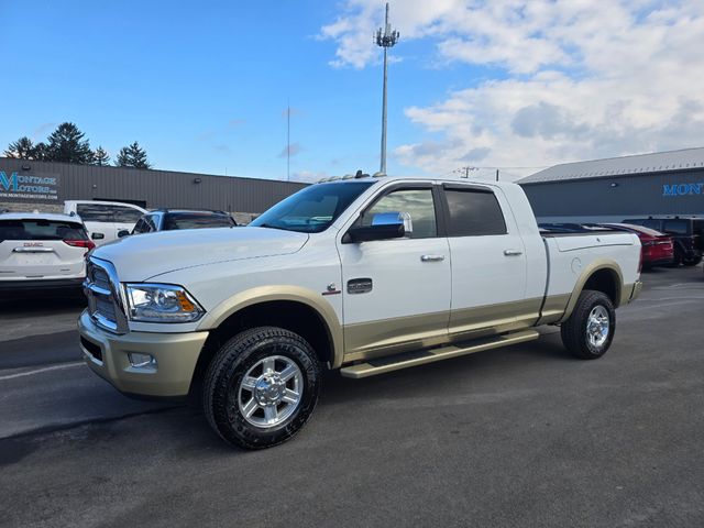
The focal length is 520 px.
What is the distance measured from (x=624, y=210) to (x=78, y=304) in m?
37.0

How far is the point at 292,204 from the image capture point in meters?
4.79

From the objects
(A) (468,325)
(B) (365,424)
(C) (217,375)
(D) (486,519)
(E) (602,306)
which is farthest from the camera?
(E) (602,306)

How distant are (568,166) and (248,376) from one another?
1918 inches

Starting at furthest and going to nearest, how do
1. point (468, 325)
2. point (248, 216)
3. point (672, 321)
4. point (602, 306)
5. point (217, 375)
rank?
1. point (248, 216)
2. point (672, 321)
3. point (602, 306)
4. point (468, 325)
5. point (217, 375)

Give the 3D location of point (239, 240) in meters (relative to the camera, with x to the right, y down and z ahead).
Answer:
(-0.79, -0.17, 3.64)

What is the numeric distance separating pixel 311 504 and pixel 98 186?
32594mm

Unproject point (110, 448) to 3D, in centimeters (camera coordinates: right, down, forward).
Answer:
(-165, 126, 354)

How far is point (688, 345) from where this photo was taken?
647 centimetres

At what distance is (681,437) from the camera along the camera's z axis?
3723 mm

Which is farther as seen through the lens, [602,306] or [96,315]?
[602,306]

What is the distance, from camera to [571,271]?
5445 millimetres

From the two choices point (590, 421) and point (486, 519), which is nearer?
point (486, 519)

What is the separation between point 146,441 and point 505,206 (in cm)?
376

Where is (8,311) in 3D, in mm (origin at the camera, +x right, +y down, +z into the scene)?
(-5669, 789, 8539)

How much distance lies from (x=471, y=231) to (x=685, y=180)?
3551cm

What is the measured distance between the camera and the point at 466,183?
4902 millimetres

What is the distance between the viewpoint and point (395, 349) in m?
4.19

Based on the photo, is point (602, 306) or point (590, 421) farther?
point (602, 306)

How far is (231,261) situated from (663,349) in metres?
5.54

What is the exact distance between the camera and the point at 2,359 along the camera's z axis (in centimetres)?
566

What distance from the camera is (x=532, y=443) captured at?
3.60 meters

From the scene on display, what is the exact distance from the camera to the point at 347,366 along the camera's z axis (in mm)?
4234
